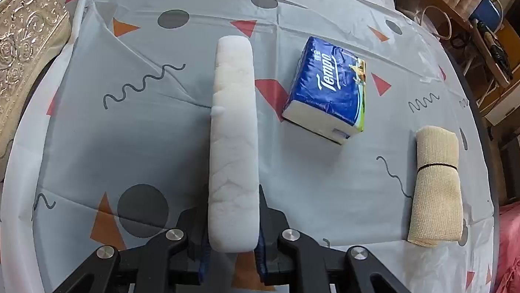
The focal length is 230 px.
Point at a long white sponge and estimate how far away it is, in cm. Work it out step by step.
Pixel: (233, 131)
Edges: (209, 144), (258, 144)
Span in the image = 258 − 209 = 49 px
Actual span ≈ 1.9 cm
Depth = focal length × actual span ÷ span in the image = 230 × 1.9 ÷ 49 = 8.9 cm
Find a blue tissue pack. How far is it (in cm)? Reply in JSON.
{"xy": [329, 90], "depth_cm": 13.7}
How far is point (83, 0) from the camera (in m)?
0.178
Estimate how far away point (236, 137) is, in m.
0.088
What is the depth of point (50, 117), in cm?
13.6
